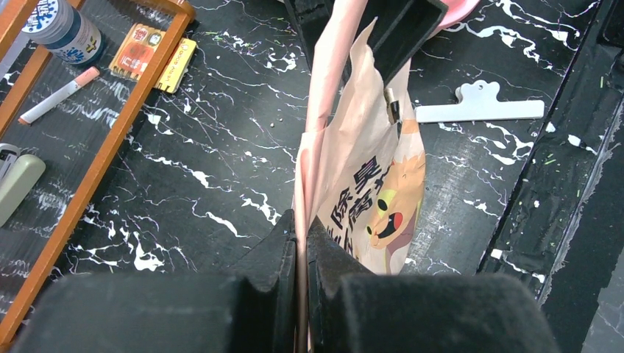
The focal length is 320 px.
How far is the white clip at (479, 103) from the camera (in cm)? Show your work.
Real size ~ 4.7 cm
Endpoints: (479, 80), (480, 120)
Size in the image = sqrt((480 - 479)**2 + (120 - 80)**2) = 40 px
Distance = focal length * real size / size in the image = 320 * 4.7 / 40 = 37.6 cm
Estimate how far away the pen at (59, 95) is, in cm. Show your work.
Real size ~ 12.6 cm
Endpoints: (20, 123), (97, 70)
Size in the image = sqrt((97 - 20)**2 + (123 - 70)**2) = 93 px
Distance = focal length * real size / size in the image = 320 * 12.6 / 93 = 43.4 cm
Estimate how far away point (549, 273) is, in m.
0.347
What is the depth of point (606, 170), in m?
0.360
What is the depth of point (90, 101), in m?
0.443
